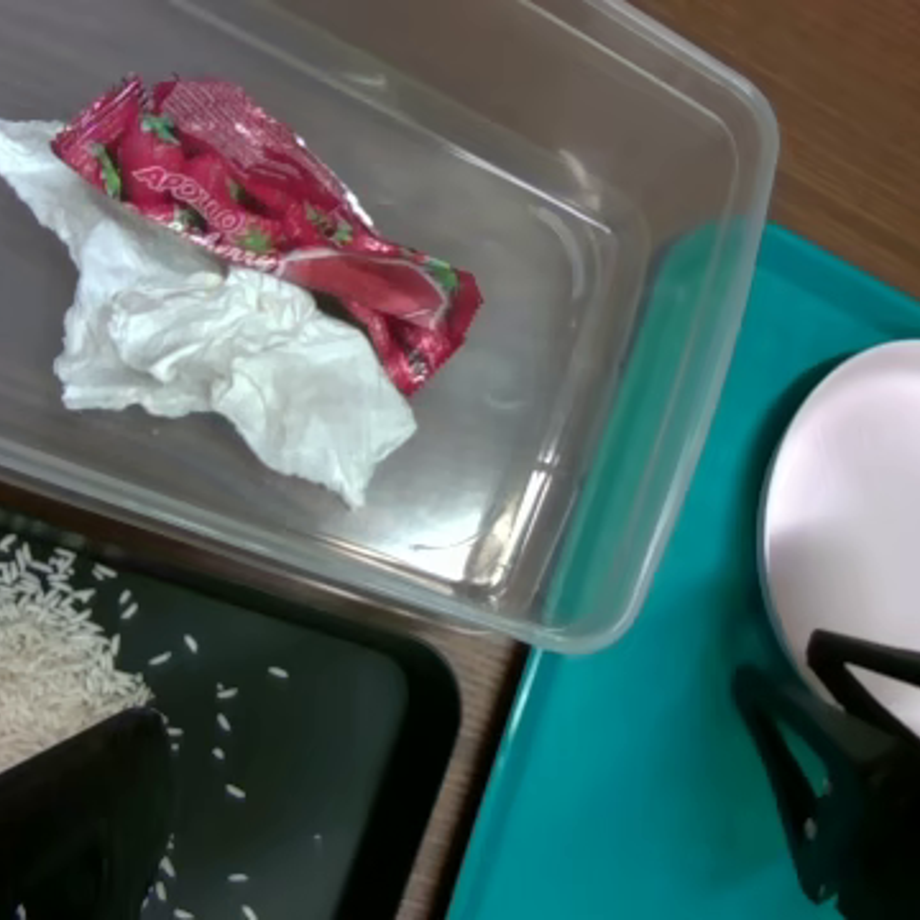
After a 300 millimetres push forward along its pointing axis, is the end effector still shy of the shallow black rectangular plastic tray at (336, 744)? no
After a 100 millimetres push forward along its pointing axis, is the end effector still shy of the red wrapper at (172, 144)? yes
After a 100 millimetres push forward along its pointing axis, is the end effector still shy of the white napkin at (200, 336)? yes
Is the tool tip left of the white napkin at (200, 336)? no
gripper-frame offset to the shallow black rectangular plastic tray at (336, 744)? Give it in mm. 83 to the left; 145 down; 147 forward
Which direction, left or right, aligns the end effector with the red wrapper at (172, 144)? left
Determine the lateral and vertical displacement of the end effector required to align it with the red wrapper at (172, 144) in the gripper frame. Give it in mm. 122 to the left; 49 up
